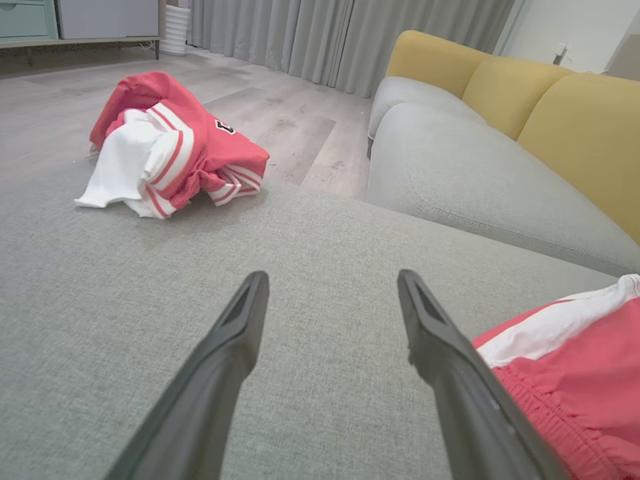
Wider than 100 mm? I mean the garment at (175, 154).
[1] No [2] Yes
2
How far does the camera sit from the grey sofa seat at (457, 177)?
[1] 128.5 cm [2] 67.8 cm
2
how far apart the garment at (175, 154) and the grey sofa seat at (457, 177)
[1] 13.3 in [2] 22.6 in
2
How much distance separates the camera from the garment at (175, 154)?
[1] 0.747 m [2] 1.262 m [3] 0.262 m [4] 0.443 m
3
